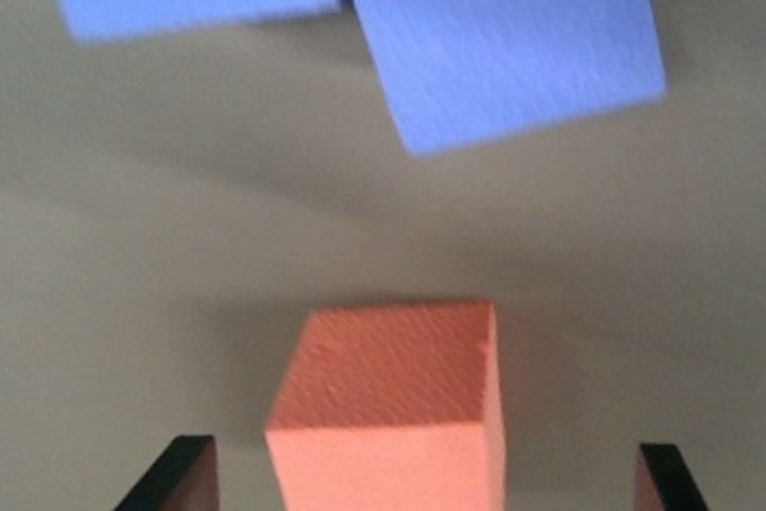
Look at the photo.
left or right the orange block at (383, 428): left
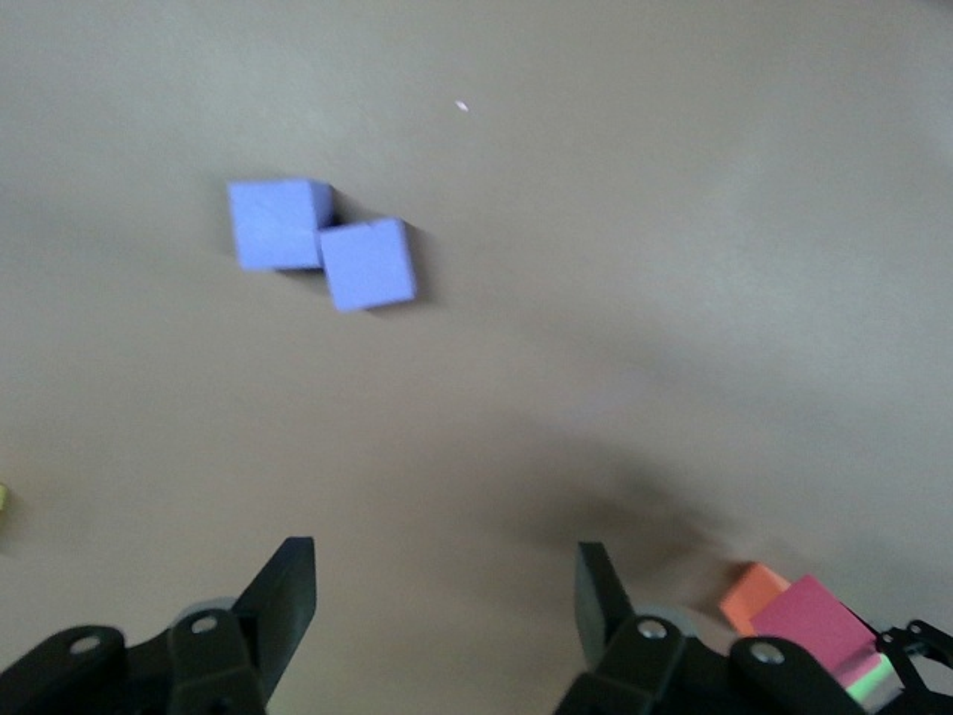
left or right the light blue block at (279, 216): left
